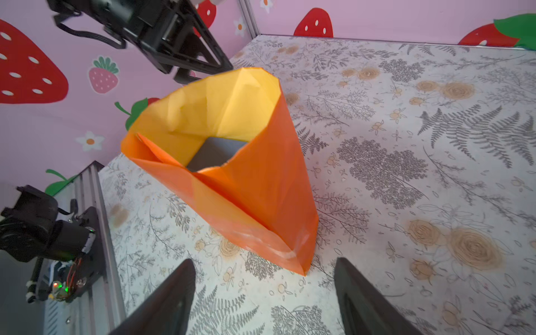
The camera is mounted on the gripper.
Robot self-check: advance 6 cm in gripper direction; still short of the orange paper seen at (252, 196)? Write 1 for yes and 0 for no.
0

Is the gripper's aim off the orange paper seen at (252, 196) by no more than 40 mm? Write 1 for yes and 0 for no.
1

